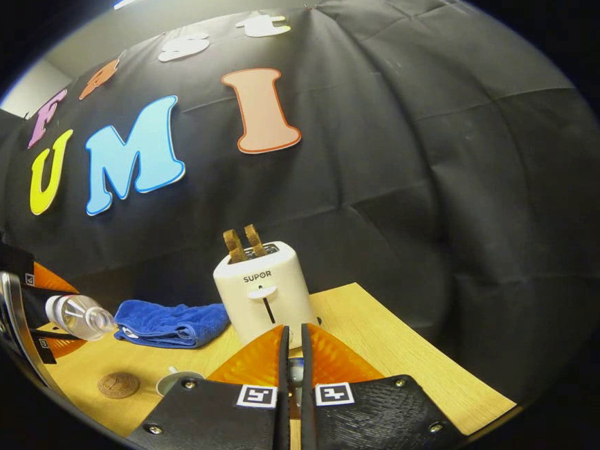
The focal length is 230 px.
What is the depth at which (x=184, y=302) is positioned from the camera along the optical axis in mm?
490

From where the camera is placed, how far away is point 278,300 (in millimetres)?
273

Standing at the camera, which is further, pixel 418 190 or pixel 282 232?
pixel 282 232

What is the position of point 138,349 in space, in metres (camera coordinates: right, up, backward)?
(-0.339, -0.300, -0.298)

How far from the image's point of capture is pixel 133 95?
435 mm

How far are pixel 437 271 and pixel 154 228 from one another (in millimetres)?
691

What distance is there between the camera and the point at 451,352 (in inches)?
14.79

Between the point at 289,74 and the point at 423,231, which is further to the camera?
the point at 289,74

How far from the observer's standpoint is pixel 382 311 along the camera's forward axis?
343 mm

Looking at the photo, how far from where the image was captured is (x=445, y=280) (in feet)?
1.35

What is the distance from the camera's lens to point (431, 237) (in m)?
0.43

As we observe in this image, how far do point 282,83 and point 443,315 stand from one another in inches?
33.21

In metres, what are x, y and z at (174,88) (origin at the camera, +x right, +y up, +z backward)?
(-0.373, 0.476, -0.463)

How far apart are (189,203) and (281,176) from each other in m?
0.24

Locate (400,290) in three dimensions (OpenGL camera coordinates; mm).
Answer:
(255, -185, -491)

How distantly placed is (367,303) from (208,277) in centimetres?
37.6

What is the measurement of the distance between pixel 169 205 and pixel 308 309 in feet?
1.38

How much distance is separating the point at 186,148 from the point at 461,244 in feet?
2.23

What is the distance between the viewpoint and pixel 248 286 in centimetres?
26.5

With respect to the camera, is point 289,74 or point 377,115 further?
point 289,74

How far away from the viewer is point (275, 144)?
52.8 cm
